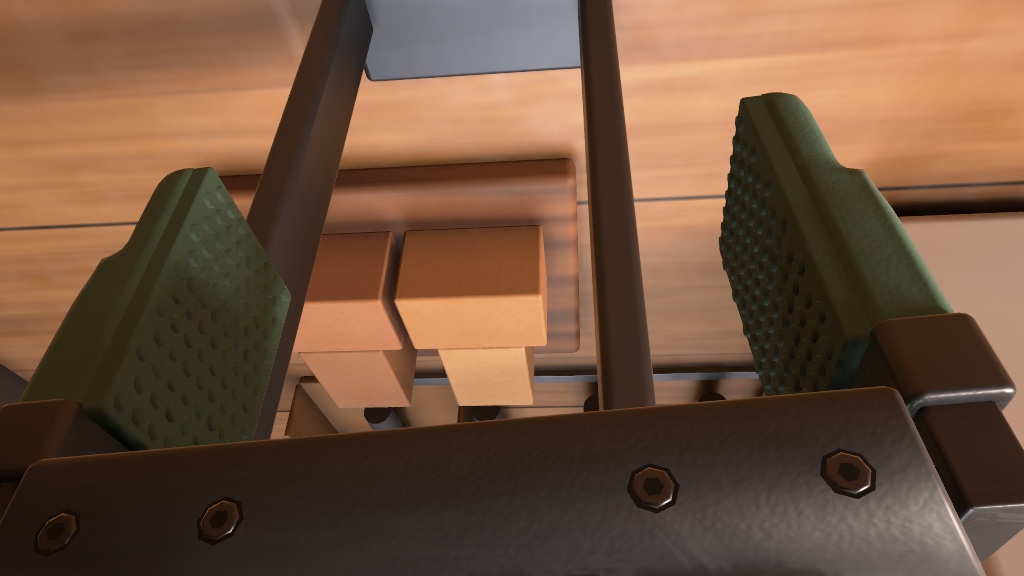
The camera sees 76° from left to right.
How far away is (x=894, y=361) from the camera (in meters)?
0.073

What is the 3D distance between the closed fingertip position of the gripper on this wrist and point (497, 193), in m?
0.400

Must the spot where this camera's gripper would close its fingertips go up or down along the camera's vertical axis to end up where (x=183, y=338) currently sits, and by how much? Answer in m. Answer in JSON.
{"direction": "down", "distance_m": 0.024}

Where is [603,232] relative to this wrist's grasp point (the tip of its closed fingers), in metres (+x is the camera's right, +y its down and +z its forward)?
(0.040, -0.005, 0.116)

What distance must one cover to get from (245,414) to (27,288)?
759mm

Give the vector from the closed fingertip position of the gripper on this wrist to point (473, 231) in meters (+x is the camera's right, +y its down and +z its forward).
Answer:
(-0.027, -0.033, 0.426)

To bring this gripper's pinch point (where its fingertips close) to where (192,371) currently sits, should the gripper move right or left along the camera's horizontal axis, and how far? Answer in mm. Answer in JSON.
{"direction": "left", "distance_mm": 47}

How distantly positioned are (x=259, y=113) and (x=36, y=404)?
1.519ft

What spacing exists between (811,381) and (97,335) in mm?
101

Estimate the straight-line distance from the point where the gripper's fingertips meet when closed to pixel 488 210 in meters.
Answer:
0.416

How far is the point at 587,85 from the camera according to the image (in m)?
0.298

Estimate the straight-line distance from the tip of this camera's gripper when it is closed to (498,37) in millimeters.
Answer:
314

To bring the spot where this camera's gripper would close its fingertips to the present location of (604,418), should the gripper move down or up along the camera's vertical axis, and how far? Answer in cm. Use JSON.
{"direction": "down", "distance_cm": 2.9}

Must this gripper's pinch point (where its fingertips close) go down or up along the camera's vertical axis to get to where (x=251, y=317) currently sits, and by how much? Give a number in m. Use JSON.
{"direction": "down", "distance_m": 0.022}

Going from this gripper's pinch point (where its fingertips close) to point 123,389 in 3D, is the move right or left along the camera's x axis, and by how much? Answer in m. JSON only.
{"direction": "left", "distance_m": 0.049}

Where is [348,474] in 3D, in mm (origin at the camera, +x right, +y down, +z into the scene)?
(-17, 19, 67)

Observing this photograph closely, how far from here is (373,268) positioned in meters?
0.543

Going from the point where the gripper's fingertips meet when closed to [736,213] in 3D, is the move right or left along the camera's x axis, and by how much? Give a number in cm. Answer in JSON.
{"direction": "right", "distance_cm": 4.8}

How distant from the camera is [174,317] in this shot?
10.4cm

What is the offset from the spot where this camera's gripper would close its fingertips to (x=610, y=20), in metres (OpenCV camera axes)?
(0.055, -0.117, 0.194)
